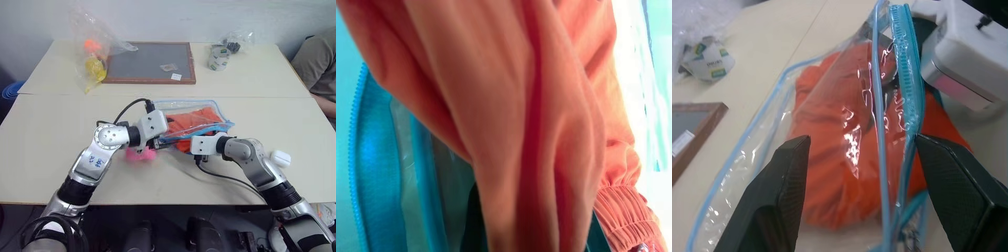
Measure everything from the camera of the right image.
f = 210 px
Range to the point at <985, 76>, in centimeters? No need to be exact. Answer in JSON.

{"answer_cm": 9}

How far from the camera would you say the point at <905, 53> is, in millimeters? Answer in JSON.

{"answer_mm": 110}

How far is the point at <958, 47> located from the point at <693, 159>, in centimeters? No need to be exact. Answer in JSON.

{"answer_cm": 36}

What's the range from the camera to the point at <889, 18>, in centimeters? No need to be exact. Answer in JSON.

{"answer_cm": 13}

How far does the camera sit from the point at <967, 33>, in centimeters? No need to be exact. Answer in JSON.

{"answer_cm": 8}

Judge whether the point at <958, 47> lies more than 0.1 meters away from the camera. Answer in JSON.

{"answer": false}

